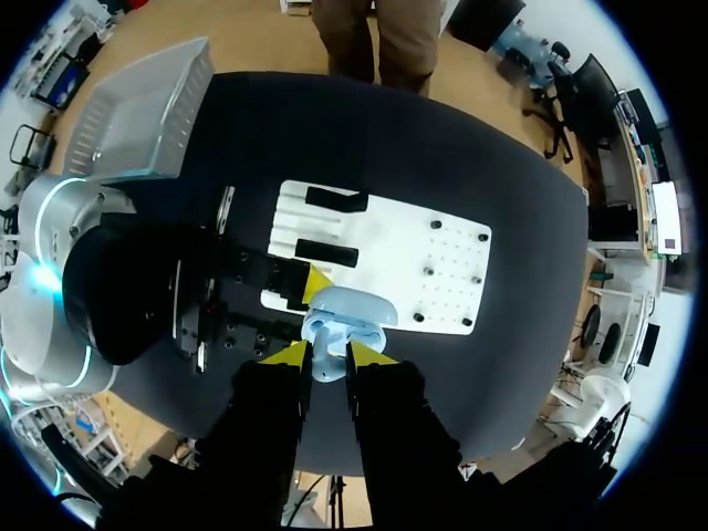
Relative to the camera, point x=453, y=147 sits at a depth of 288 mm.
Between point x=339, y=302 and point x=306, y=227, the one that comes first in depth is point x=339, y=302.
The image puts point x=376, y=232 at a depth of 280 mm.
From where the picture was taken, point x=212, y=385 is about 282 mm away.
The depth of point x=318, y=174 is 280 mm.
